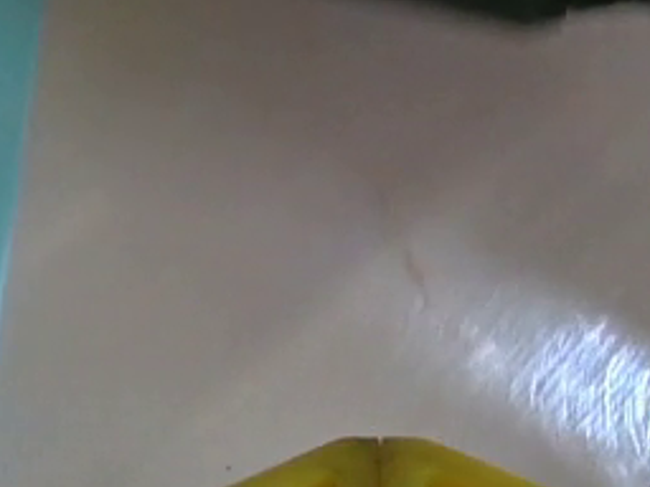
Q: From where the camera stands, is the surface at (219, 465) or the surface at (463, 429) closer?
A: The surface at (219, 465).
Q: From where the camera stands, is the surface at (422, 158) or the surface at (643, 87) closer?
A: The surface at (422, 158).
Q: From where the camera stands, is the surface at (585, 262) or the surface at (161, 31) closer?
A: The surface at (161, 31).
Q: What distance separates the surface at (374, 74) from the camera? A rough figure will do.
A: 17cm.
Q: Compute the norm of the vector from the surface at (463, 429) to the surface at (374, 74). A rough figure will do.
A: 8cm.
